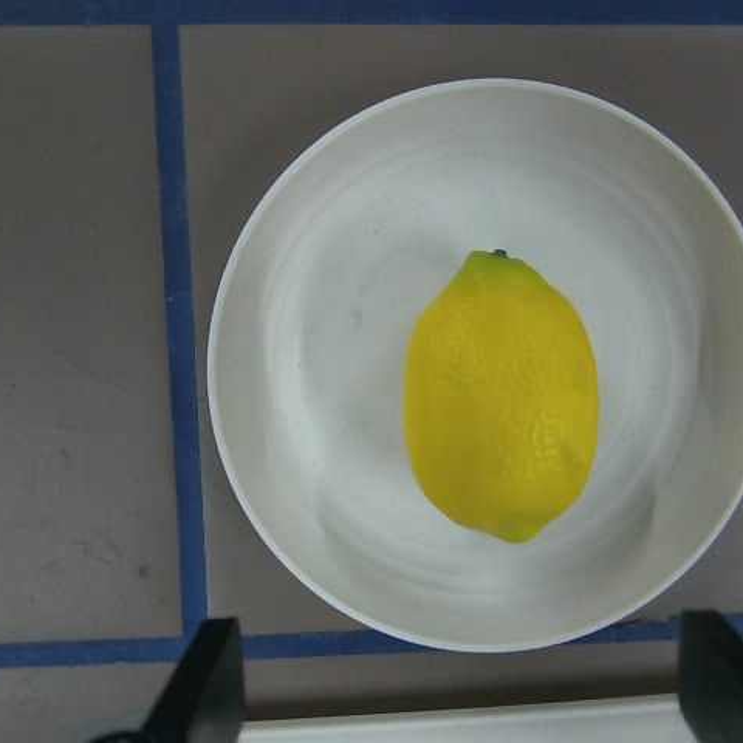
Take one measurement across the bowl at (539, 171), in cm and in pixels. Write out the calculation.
Actual size ≈ 19.7 cm
Edges: (491, 79), (491, 650)
Size in pixels = 650 - 79 = 571 px
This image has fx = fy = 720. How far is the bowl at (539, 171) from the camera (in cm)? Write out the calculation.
Depth = focal length * actual size / size in pixels = 720 * 19.7 / 571 = 24.8 cm
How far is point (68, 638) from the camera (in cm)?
27.5
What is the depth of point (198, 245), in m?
0.265
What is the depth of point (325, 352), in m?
0.265
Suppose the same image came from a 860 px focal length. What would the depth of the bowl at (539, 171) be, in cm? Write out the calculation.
Depth = focal length * actual size / size in pixels = 860 * 19.7 / 571 = 29.7 cm
